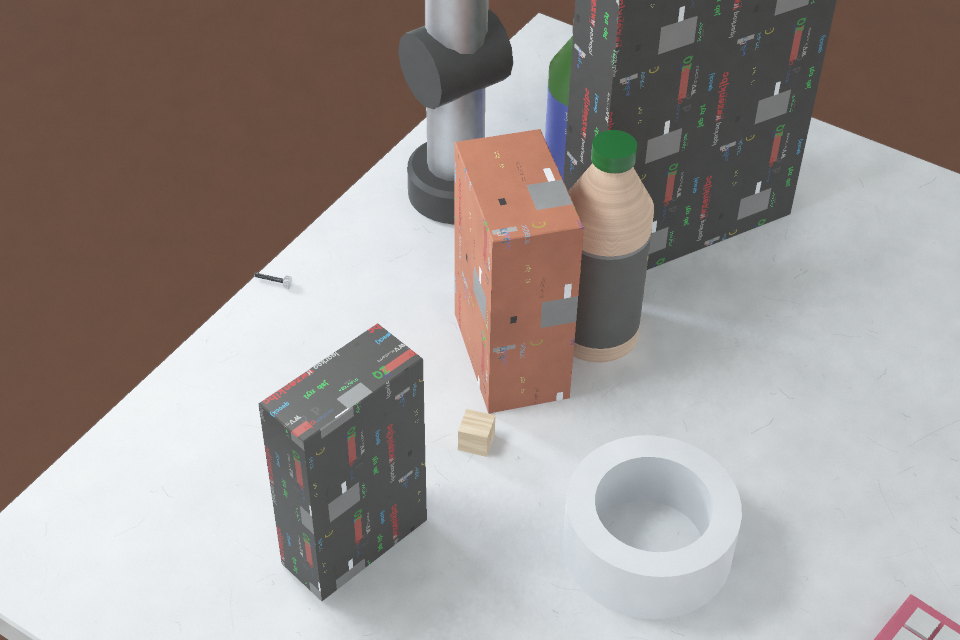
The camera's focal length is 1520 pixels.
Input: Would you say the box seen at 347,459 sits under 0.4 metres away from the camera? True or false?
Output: False
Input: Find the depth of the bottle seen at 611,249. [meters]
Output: ~1.039 metres
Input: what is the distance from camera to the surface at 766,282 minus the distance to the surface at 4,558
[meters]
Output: ~0.186 metres
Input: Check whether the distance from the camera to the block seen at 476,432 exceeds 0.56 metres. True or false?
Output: True
